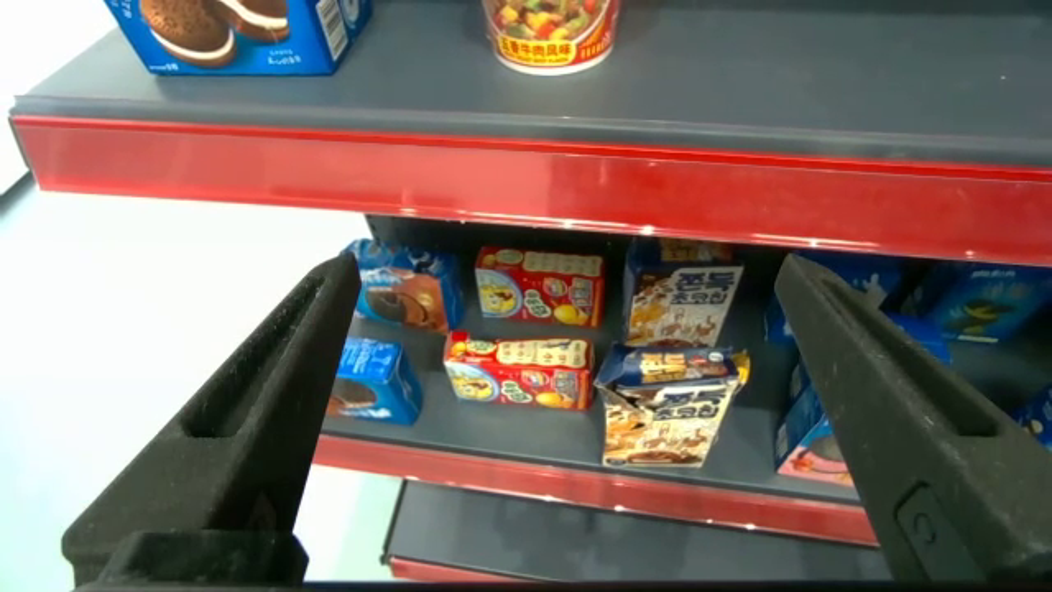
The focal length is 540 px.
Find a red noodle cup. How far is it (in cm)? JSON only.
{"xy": [549, 33], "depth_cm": 24.7}
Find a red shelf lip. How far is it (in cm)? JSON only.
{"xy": [944, 211], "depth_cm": 21.9}
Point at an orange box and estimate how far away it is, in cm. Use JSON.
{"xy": [505, 370], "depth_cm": 53.2}
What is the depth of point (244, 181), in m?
0.267
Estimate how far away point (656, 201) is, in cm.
23.7
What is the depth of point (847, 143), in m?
0.216
